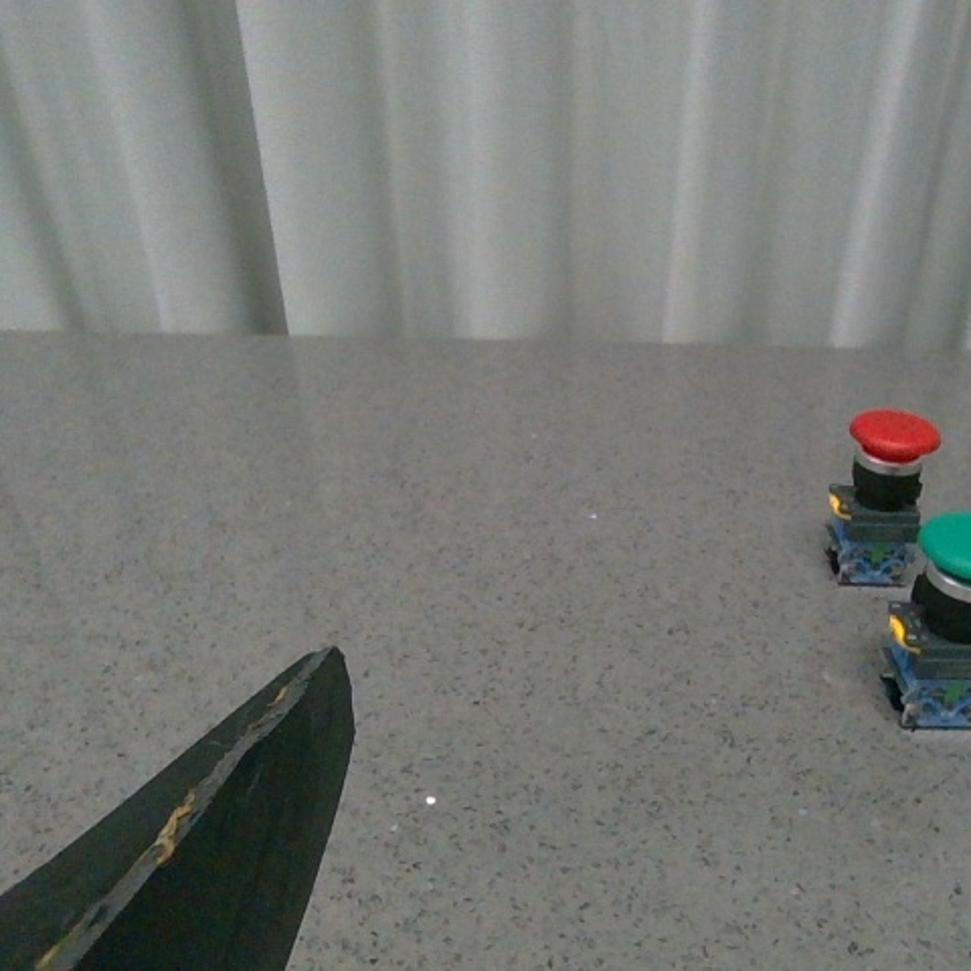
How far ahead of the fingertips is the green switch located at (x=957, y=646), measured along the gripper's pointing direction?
13.6 cm.
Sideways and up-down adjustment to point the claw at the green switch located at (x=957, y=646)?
Right 12.0 cm; down 11.7 cm.
